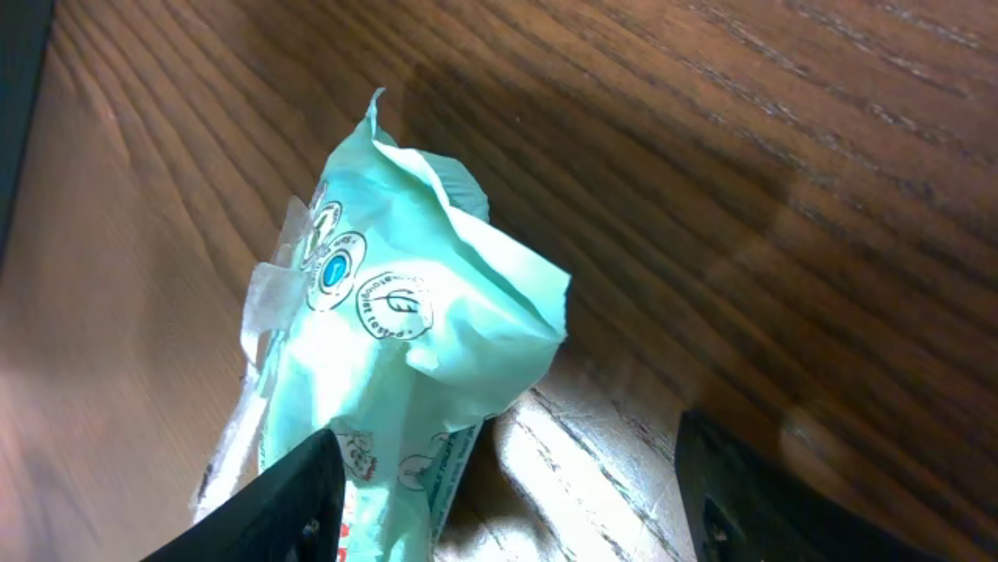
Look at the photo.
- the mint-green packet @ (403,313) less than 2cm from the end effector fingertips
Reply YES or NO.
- NO.
